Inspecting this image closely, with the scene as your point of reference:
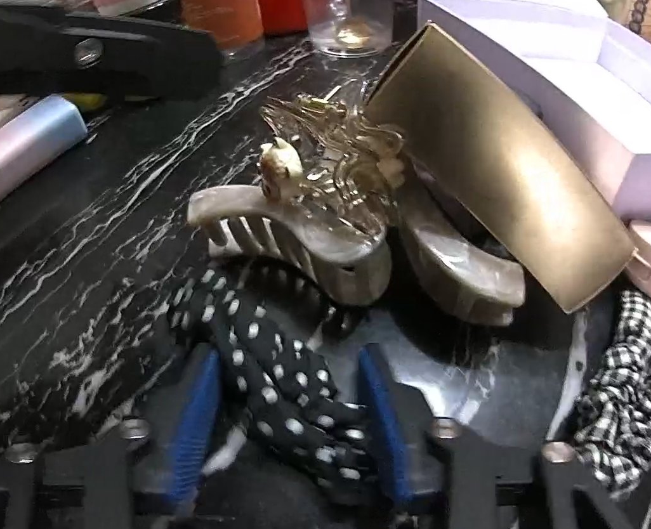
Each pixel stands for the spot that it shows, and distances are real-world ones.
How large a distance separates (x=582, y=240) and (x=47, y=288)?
22.6cm

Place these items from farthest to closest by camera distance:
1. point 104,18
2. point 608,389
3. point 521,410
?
point 521,410, point 608,389, point 104,18

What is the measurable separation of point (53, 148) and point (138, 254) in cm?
14.4

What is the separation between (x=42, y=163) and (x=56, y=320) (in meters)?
0.15

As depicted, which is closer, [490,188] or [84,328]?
[490,188]

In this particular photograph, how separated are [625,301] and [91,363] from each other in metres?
0.21

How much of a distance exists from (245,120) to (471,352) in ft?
0.64

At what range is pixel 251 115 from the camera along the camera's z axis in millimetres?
242

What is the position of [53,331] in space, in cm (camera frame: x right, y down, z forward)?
(-12.1, 3.2, 14.2)

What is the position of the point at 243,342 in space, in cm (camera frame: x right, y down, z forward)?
(-2.5, 2.4, 11.6)

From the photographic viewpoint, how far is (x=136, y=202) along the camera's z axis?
0.19 meters

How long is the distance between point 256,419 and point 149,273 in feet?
0.29

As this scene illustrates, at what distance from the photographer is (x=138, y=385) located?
12.8 cm

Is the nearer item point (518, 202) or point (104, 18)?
point (104, 18)

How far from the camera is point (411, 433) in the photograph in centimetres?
8.0

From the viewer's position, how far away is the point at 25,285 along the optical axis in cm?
16.0

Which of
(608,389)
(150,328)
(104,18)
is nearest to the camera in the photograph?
(104,18)

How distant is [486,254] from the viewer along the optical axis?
0.383 feet

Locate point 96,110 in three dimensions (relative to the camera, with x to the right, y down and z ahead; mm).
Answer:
(-197, -134, 278)

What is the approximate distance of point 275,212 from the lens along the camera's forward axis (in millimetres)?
130

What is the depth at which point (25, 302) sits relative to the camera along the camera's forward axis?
6.01 inches

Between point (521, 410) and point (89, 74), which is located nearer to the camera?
point (89, 74)

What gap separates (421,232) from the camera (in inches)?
4.71
